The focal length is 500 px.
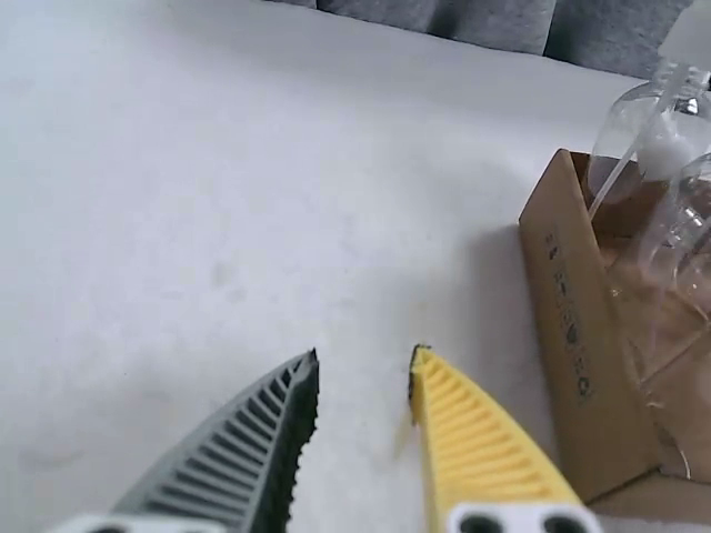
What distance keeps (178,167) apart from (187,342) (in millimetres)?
124

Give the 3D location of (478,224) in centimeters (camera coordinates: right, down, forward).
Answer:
(8.4, -2.6, 32.5)

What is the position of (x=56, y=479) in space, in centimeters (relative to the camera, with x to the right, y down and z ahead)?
(-11.6, 8.5, 19.9)

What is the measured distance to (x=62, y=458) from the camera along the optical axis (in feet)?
0.670

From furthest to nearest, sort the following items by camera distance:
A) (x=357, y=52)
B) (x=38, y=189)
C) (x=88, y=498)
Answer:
(x=357, y=52)
(x=38, y=189)
(x=88, y=498)

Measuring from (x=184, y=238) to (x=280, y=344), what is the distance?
85 millimetres

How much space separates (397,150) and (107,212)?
0.191 m

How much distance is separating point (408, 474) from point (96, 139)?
265 mm

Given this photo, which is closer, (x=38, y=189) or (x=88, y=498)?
(x=88, y=498)

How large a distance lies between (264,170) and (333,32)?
182 mm

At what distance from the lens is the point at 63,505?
19.4 cm

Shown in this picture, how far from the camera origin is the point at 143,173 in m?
0.303

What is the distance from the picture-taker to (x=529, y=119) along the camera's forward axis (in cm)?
40.4

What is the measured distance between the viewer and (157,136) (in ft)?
1.061

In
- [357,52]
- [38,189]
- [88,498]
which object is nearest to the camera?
[88,498]

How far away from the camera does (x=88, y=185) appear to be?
28.9cm

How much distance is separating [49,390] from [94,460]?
0.038 m

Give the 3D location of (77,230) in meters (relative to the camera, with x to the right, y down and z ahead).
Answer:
(-0.145, -0.019, 0.270)

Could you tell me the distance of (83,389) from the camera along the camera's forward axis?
220 millimetres

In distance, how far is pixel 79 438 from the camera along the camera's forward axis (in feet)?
0.687

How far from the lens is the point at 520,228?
32.5 centimetres

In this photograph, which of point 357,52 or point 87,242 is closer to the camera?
point 87,242

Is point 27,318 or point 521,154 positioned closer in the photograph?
point 27,318
